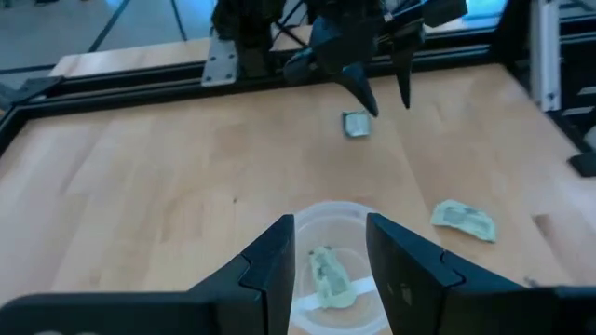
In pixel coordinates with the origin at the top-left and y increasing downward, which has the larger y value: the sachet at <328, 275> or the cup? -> the sachet
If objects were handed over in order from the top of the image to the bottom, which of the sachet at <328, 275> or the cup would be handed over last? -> the sachet
